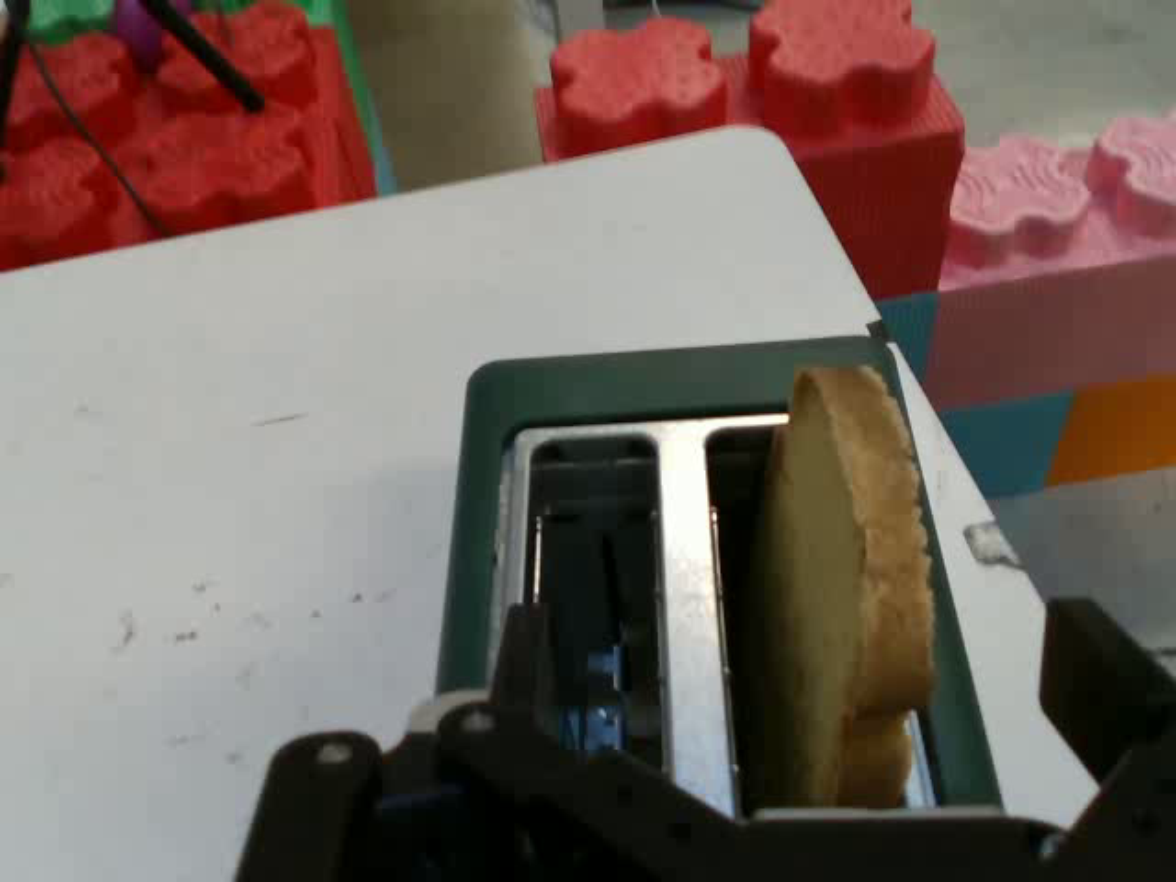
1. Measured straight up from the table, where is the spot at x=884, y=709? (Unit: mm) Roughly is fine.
About 186 millimeters.
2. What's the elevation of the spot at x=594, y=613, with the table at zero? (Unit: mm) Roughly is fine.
About 84 millimeters.
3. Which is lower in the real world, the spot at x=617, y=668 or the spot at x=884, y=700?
The spot at x=617, y=668.
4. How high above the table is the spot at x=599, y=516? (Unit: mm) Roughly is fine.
About 125 millimeters.
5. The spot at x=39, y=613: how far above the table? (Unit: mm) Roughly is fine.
About 0 millimeters.
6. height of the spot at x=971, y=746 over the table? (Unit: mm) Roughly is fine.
About 155 millimeters.
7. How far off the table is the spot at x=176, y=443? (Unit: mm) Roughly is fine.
About 0 millimeters.
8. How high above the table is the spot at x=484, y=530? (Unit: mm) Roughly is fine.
About 153 millimeters.
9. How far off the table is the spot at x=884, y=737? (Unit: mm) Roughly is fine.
About 178 millimeters.
